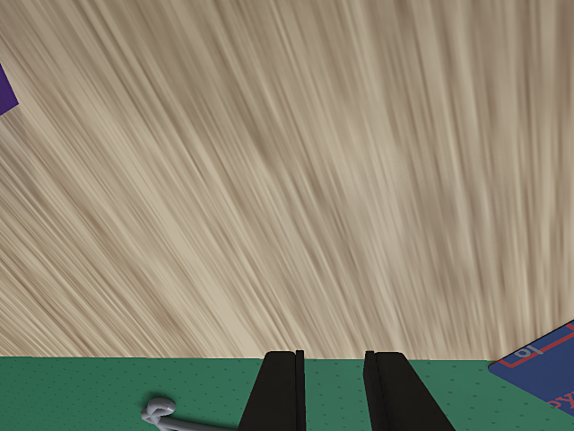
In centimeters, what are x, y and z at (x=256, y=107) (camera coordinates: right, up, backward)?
(-0.8, 2.9, -12.0)

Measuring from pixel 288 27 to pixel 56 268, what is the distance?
154 millimetres

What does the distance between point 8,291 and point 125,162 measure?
0.418ft

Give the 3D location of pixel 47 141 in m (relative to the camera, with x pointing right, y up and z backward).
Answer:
(-0.081, 0.025, -0.148)

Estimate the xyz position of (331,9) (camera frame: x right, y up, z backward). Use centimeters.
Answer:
(1.0, 4.6, -9.9)

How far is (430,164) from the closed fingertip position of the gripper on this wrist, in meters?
0.06

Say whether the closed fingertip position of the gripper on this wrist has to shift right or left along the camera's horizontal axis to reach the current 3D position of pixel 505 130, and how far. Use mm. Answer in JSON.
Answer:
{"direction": "right", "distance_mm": 42}

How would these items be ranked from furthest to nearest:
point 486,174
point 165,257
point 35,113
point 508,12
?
point 165,257 > point 35,113 > point 486,174 > point 508,12

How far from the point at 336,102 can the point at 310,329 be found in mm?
99

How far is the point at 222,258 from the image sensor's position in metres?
0.16

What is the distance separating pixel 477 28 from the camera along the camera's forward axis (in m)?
0.10

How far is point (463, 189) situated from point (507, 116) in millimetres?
23

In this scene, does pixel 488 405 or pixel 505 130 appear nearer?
pixel 505 130

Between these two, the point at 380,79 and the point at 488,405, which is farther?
the point at 488,405

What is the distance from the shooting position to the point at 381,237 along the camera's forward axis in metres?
0.14

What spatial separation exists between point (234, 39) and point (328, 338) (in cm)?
12.0

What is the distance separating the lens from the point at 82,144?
0.474 ft

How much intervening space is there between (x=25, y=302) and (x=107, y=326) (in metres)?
0.04

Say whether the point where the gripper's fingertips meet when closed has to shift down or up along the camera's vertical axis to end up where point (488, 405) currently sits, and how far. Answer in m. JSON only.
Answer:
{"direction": "down", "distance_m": 0.044}

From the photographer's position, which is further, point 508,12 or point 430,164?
point 430,164

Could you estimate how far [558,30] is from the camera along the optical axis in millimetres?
91

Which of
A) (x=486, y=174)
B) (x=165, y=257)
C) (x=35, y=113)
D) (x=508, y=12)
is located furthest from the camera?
(x=165, y=257)

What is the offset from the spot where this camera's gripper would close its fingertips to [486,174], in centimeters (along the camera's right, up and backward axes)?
(4.1, 4.5, -1.2)

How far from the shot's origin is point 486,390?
0.17 metres

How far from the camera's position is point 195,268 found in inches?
6.75

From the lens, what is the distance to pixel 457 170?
0.383 feet

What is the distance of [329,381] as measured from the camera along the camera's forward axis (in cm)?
19.9
